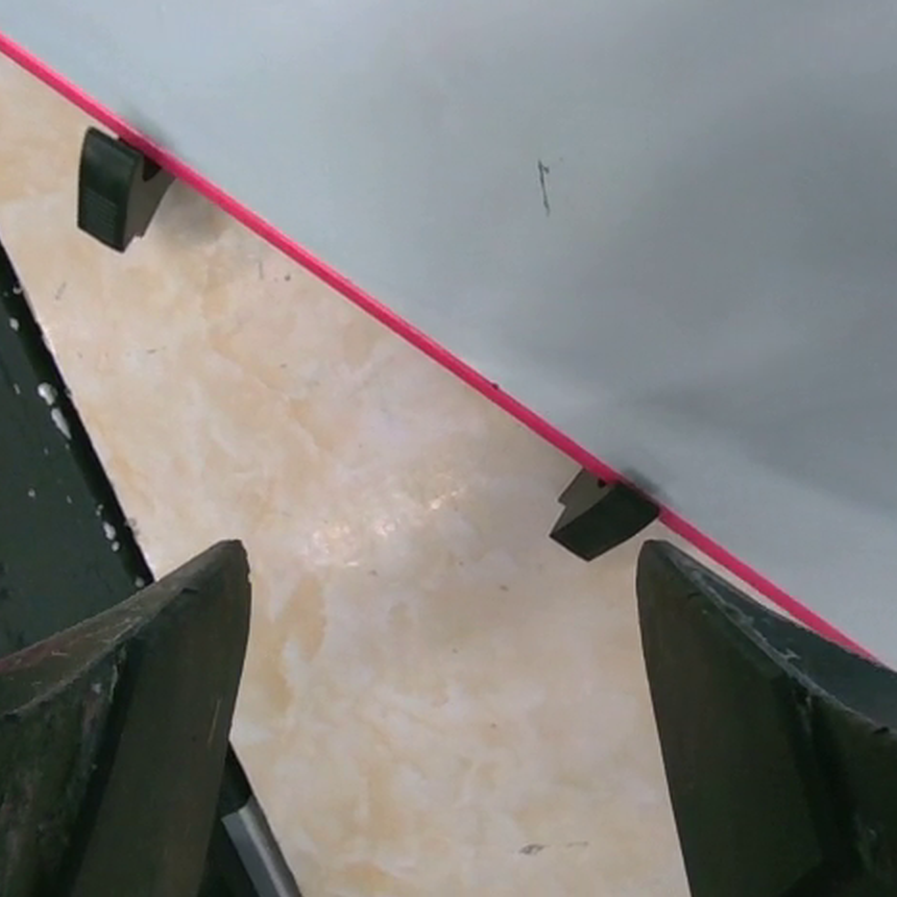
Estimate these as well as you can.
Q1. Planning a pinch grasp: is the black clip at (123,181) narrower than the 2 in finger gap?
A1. yes

